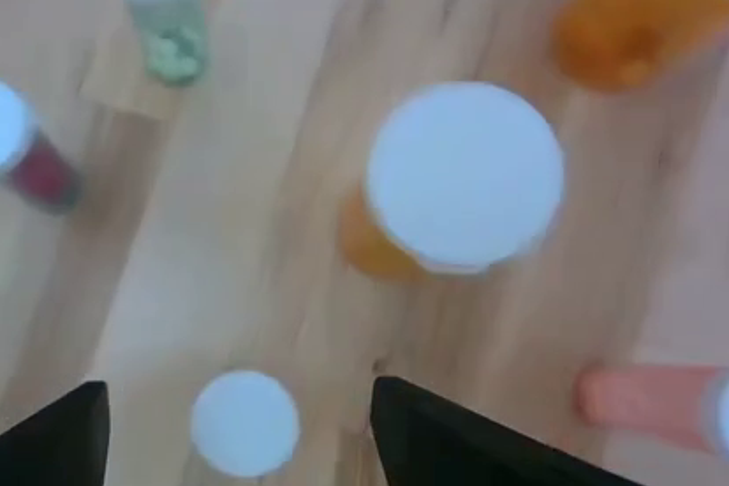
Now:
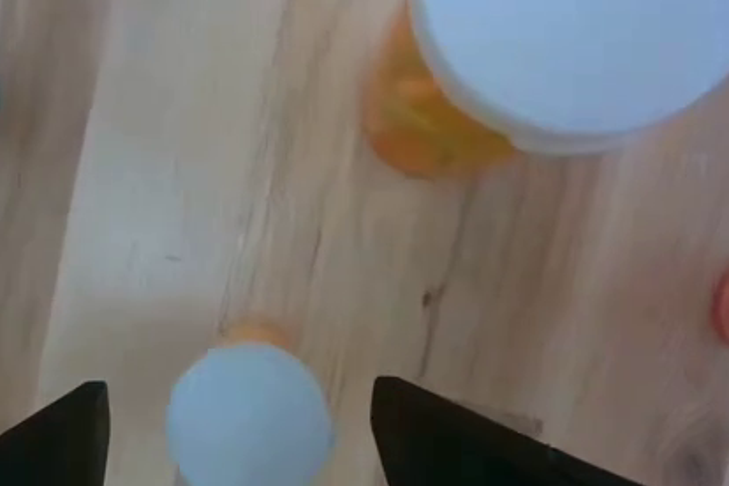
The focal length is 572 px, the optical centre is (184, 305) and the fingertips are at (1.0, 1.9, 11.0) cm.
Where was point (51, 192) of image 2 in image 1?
[110, 263]
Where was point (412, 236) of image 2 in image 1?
[369, 320]
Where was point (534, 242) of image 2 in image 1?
[454, 333]
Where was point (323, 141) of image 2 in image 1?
[311, 248]
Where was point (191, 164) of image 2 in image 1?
[215, 254]
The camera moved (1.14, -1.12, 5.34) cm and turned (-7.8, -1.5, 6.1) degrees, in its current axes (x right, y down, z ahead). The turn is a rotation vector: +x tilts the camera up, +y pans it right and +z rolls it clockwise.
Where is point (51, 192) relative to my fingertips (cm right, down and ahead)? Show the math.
Same point in image 1: (110, 263)
Lens distortion: small
With the camera's turn undone = (110, 263) rotated by (7.8, 1.5, -6.1) degrees = (116, 191)
Shift in x = 116 - 51 = 65 px
Pixels from centre = 116 - 184 = -68 px
Depth = (focal length * move right - pixels from centre * move ahead) / shift = (572 * 1.14 - (-68) * 5.34) / 65 = (652.08 - (-363.12)) / 65 = 1015.2 / 65 = 15.6 cm
Right of the camera = (x - centre x) * depth / focal length = (51 - 184) * 15.6 / 572 = -3.6 cm
Down from the camera = (y - centre y) * depth / focal length = (192 - 305) * 15.6 / 572 = -3.1 cm
From the fingertips = (right, down, depth) - fingertips = (-3.6, -3.1, 15.6) - (1.0, 1.9, 11.0) = (-4.6, -5.0, 4.6) cm
Is that point where the fingertips would close? no
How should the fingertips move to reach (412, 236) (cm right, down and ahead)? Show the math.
Same point in image 1: (369, 320)
Lens distortion: small
With the camera's turn undone = (369, 320) rotated by (7.8, 1.5, -6.1) degrees = (384, 221)
Shift in x = 384 - 412 = -28 px
Pixels from centre = 384 - 184 = 200 px
Depth = (focal length * move right - pixels from centre * move ahead) / shift = (572 * 1.14 - 200 * 5.34) / (-28) = (652.08 - 1068) / (-28) = -415.92 / (-28) = 14.9 cm
Right of the camera = (x - centre x) * depth / focal length = (412 - 184) * 14.9 / 572 = 5.9 cm
Down from the camera = (y - centre y) * depth / focal length = (236 - 305) * 14.9 / 572 = -1.8 cm
From the fingertips = (right, down, depth) - fingertips = (5.9, -1.8, 14.9) - (1.0, 1.9, 11.0) = (4.9, -3.7, 3.9) cm
Is that point where the fingertips would close? no
